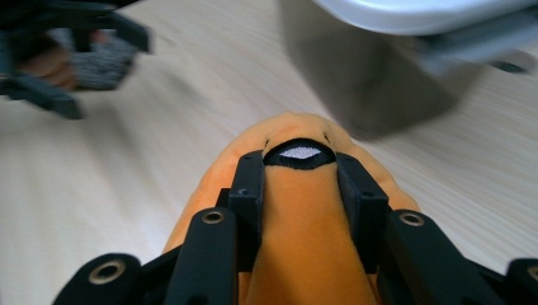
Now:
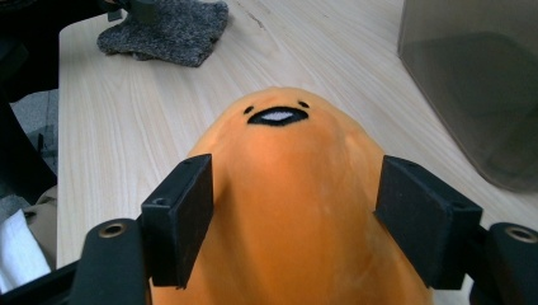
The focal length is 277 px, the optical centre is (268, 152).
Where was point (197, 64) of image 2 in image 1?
[114, 86]
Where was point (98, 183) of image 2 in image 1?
[28, 207]
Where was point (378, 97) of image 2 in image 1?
[273, 89]
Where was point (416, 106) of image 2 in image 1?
[302, 91]
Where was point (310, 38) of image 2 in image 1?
[215, 50]
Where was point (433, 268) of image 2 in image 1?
on the gripper
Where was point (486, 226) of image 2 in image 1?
hidden
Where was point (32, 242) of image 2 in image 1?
out of view
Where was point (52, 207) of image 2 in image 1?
out of view
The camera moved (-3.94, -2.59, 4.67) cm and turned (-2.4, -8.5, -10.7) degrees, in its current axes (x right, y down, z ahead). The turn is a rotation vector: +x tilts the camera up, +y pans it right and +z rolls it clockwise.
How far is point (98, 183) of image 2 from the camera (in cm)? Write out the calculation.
Same point in image 1: (28, 207)
Lens distortion: small
Without the rotation = (28, 207) rotated by (2.4, 8.5, 10.7) degrees = (89, 153)
Parallax in y = 153 - 183 = -30 px
Pixels from centre = 153 - 152 = 1 px
Depth = (focal length * move down - pixels from centre * move ahead) / parallax = (277 * (-2.59) - 1 * 4.67) / (-30) = (-717.43 - 4.67) / (-30) = -722.1 / (-30) = 24.1 cm
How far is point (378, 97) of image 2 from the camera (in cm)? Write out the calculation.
Same point in image 1: (273, 89)
Lens distortion: small
Without the rotation = (273, 89) rotated by (2.4, 8.5, 10.7) degrees = (328, 82)
Parallax in x = 328 - 378 = -50 px
Pixels from centre = 328 - 268 = 60 px
Depth = (focal length * move right - pixels from centre * move ahead) / parallax = (277 * (-3.94) - 60 * 4.67) / (-50) = (-1091.38 - 280.2) / (-50) = -1371.58 / (-50) = 27.4 cm
